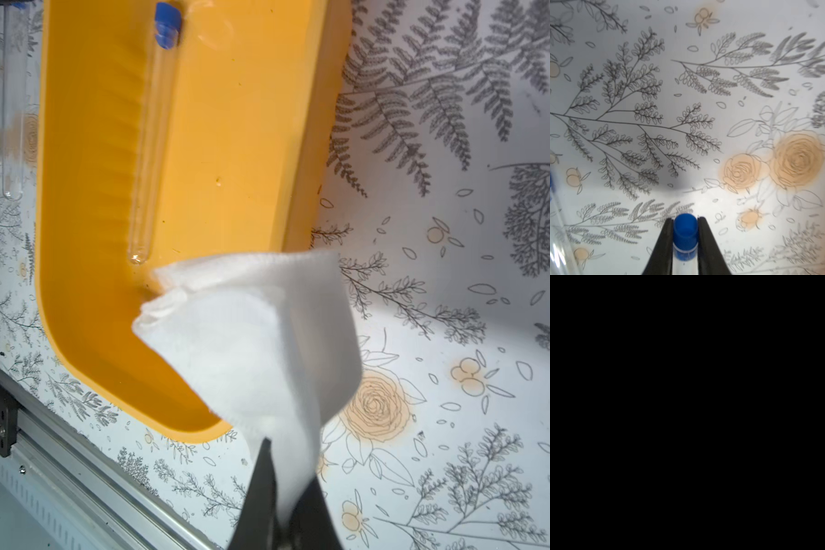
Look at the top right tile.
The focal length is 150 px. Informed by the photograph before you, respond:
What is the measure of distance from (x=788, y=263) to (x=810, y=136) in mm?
106

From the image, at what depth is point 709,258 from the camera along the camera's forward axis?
6.4 cm

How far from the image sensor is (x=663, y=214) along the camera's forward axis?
118 millimetres

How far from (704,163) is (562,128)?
0.098 metres

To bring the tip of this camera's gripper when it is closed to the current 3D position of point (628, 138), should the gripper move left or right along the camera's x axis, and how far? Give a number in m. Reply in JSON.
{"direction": "left", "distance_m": 0.038}

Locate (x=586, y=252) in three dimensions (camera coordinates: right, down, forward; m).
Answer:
(-0.081, 0.086, 0.122)

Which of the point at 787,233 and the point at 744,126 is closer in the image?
the point at 744,126

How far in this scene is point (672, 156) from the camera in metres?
0.109

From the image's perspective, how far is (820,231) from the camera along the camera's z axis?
131 millimetres

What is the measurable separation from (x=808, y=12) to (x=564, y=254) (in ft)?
0.766

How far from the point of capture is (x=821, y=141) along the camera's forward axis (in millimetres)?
113

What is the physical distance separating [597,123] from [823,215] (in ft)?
0.604

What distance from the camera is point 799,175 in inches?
4.66

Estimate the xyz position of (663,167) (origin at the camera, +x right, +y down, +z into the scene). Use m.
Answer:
(-0.017, 0.020, 0.110)

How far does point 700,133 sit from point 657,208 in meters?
0.063

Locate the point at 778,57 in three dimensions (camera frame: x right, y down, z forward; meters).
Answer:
(0.058, -0.047, 0.099)

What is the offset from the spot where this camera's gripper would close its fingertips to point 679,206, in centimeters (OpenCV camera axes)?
(-0.4, -0.1, 2.2)

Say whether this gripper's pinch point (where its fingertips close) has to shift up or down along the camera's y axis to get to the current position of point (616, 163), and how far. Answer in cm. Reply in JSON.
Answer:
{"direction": "up", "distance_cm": 3.3}

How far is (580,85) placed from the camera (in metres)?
0.095

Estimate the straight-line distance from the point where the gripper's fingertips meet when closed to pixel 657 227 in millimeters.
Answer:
36

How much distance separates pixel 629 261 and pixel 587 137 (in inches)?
3.94

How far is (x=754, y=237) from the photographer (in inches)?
5.04

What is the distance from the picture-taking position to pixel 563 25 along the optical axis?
87 mm

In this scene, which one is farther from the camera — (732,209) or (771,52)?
(732,209)
